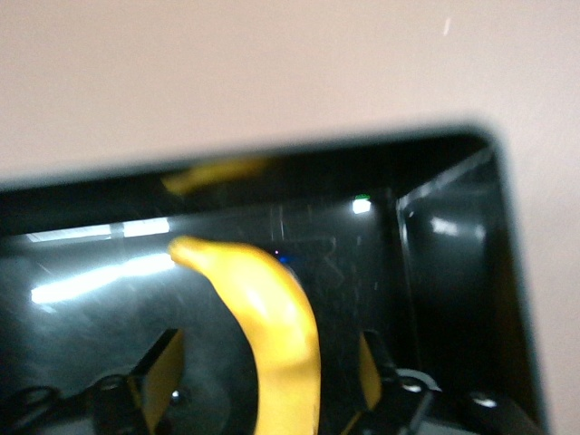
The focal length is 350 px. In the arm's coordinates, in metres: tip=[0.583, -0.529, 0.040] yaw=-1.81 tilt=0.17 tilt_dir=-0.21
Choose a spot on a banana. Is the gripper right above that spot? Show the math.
Banana: pixel (272, 317)
Going straight down, the gripper lands at: (270, 354)
Error right in the picture ≈ 0.001 m
Error up in the picture ≈ 0.018 m
Picture right, in the arm's axes = (cos(yaw), sin(yaw)) = (cos(-1.81), sin(-1.81)) = (-0.237, -0.972)
Picture up, in the arm's axes = (-sin(yaw), cos(yaw)) = (0.972, -0.237)
Move = error right · picture right + error up · picture up = 0.001 · (-0.237, -0.972) + 0.018 · (0.972, -0.237) = (0.017, -0.005) m
Target = tip + move = (0.583, -0.529) + (0.017, -0.005) = (0.600, -0.534) m
Length of the move = √(0.017² + (-0.005)²) = 0.018 m
Lined up (within 0.02 m)? 0.018 < 0.02, so yes
